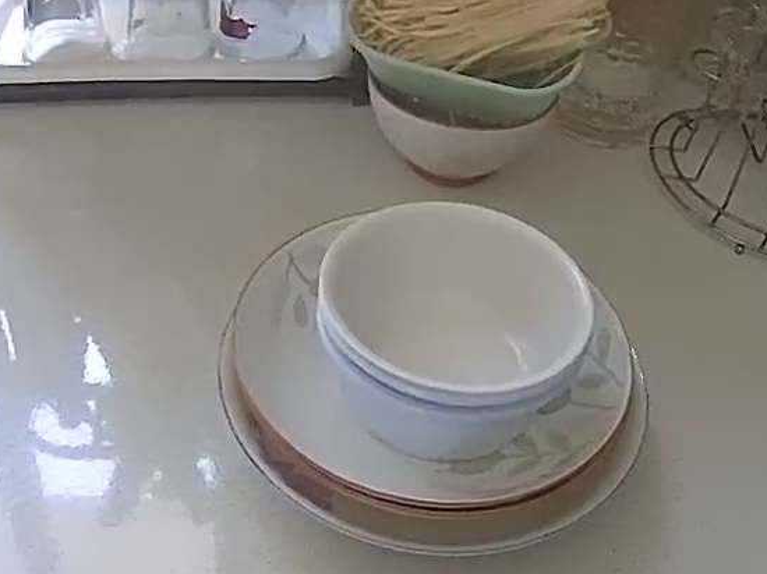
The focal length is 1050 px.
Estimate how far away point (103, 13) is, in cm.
70.3
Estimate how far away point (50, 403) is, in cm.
49.6
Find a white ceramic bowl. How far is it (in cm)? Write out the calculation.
Position in the image: (458, 305)
Edge pixels: (318, 291), (593, 317)
Apparent size = sqrt((593 - 318)^2 + (317 - 291)^2) = 276 px
Physical size ≈ 12.1 cm
Distance from the camera = focal length * physical size / apparent size = 1050 * 12.1 / 276 = 46.0 cm
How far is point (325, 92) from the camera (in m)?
0.696
